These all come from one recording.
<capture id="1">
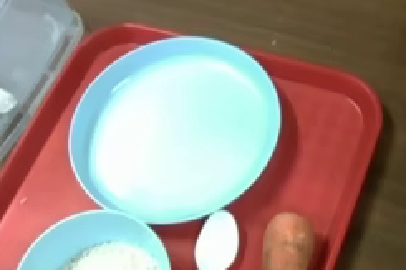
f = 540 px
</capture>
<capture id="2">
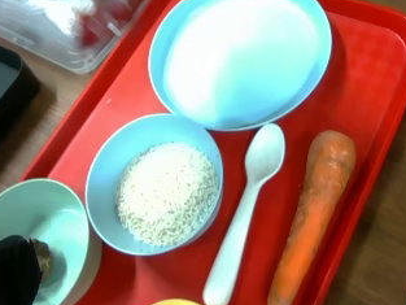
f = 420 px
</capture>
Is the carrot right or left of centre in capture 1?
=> Right.
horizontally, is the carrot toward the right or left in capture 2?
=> Right.
